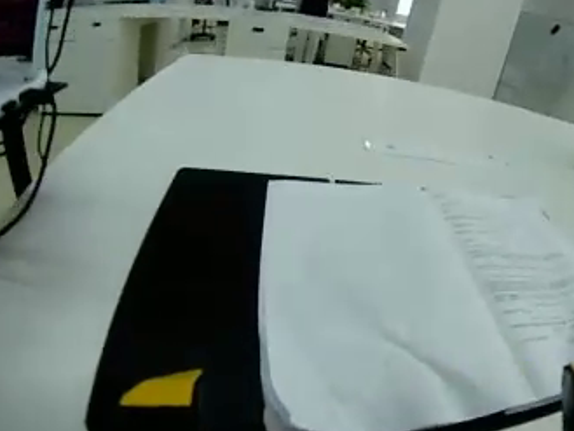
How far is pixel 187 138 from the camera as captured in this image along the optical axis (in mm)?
506

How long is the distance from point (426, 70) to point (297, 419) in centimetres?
286.2

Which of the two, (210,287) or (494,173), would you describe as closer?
(210,287)

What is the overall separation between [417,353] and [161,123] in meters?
0.492

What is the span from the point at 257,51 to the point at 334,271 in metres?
2.185

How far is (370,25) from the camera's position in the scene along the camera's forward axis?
445.5 centimetres

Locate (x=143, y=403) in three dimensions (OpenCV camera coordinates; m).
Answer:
(-0.045, 0.053, 0.091)

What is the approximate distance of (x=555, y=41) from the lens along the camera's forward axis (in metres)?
2.387

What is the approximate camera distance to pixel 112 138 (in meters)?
0.489

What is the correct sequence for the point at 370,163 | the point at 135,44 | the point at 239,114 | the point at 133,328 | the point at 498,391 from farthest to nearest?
the point at 135,44 → the point at 239,114 → the point at 370,163 → the point at 133,328 → the point at 498,391

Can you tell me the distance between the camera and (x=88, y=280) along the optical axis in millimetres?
272

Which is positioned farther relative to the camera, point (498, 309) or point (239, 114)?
point (239, 114)

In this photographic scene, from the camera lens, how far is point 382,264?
1.025 feet

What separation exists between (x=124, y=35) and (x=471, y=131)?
2.399m

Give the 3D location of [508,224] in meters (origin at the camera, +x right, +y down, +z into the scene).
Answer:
(0.258, 0.012, 0.375)

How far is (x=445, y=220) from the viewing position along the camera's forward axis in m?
0.371

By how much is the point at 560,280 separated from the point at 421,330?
181 mm

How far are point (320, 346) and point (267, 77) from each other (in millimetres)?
727

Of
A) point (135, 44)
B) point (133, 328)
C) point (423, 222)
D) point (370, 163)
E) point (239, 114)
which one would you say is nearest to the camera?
point (133, 328)

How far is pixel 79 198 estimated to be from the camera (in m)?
0.363

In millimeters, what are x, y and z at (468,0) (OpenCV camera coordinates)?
(1279, -1665, 2200)

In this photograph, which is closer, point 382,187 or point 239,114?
point 382,187

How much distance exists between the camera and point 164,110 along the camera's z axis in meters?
0.592
